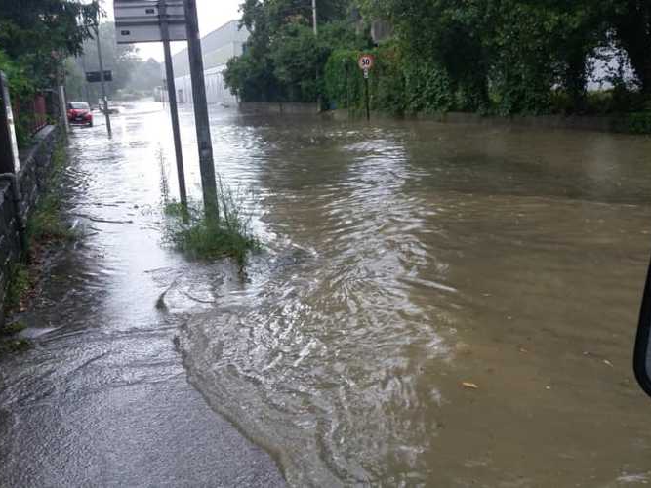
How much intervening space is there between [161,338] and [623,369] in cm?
311

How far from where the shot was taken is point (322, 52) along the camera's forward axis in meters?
40.9

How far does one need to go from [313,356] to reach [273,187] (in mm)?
8199

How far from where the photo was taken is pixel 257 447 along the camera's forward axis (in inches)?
145

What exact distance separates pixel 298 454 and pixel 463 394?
1140mm

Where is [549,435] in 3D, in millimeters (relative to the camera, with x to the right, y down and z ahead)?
(1136, 971, 3764)

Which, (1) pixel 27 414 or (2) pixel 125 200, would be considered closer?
(1) pixel 27 414

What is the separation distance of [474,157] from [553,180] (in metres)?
3.71

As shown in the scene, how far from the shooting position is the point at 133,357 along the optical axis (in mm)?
4947

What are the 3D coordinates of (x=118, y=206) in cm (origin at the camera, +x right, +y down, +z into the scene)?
(-325, -59, 1157)

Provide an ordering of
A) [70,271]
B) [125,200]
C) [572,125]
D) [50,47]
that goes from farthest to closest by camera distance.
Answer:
1. [572,125]
2. [50,47]
3. [125,200]
4. [70,271]

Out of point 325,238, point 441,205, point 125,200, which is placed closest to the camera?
point 325,238

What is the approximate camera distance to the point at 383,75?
32893 mm

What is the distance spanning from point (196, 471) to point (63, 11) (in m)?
16.1

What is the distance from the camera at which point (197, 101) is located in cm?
838

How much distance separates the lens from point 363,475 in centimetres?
342

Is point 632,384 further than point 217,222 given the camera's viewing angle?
No

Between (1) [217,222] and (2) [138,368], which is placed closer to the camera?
(2) [138,368]

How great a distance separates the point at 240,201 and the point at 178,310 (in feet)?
10.8

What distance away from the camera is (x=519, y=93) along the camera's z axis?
2413cm

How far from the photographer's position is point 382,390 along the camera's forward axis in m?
4.36

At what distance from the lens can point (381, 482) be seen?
3.37m

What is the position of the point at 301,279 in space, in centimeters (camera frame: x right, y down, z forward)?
(-23, 33, 681)
